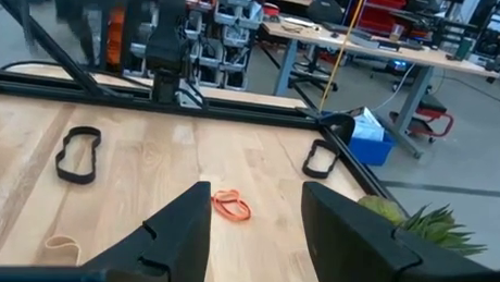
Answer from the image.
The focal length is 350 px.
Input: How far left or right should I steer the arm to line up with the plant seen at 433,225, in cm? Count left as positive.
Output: -23.1
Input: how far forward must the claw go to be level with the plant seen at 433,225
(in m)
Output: 0.241
